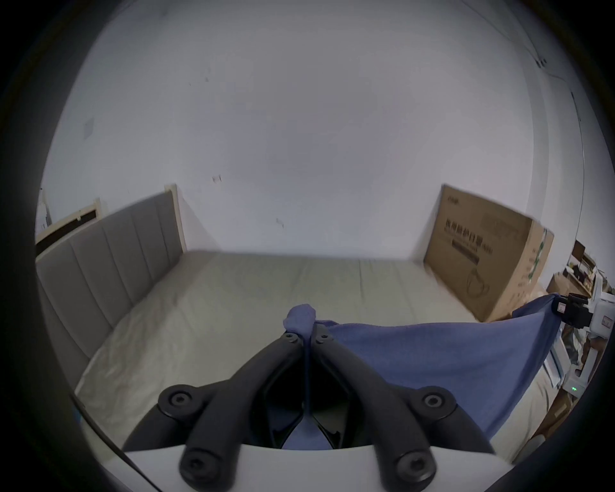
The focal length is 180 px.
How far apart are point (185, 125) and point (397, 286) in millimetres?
1318

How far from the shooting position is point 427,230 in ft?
3.159

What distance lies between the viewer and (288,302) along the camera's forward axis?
63.9 cm

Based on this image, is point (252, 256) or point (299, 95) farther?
point (252, 256)

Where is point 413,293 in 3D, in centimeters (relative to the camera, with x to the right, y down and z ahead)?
(47.8, 21.2, 71.6)

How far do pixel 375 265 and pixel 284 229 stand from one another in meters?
0.515

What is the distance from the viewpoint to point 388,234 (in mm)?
965

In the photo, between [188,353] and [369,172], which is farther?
[369,172]

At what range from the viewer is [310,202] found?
87.8 cm

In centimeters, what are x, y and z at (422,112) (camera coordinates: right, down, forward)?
(60.6, -70.8, 65.9)

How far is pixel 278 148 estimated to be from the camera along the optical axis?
758 mm

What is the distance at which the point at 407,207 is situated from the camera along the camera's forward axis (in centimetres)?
89.8

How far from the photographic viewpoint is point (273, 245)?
967 millimetres

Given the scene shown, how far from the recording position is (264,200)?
0.862 metres

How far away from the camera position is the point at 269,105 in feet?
2.160

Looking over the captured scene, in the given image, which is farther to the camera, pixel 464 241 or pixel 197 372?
pixel 464 241

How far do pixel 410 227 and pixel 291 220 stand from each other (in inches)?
26.86

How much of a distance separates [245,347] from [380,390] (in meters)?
0.504

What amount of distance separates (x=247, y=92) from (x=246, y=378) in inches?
39.01

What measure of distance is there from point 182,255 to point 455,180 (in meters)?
1.671

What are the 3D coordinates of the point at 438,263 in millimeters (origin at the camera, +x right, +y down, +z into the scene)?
(764, 101, 890)

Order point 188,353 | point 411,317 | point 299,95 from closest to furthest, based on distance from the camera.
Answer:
point 188,353
point 411,317
point 299,95

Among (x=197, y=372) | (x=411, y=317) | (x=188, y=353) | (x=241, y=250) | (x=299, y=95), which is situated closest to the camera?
(x=197, y=372)
